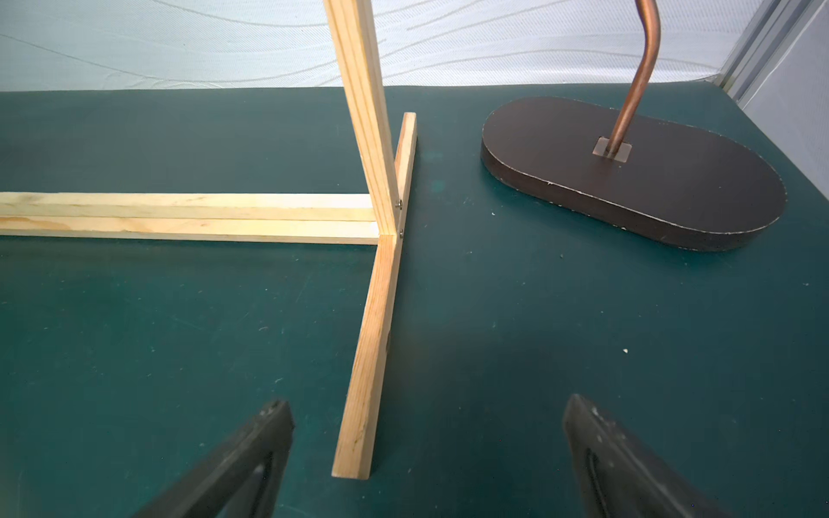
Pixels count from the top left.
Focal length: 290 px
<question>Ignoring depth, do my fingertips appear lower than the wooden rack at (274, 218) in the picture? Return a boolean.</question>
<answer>True</answer>
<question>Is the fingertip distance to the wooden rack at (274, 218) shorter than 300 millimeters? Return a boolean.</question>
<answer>True</answer>
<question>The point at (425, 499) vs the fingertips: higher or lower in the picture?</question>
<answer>Lower</answer>
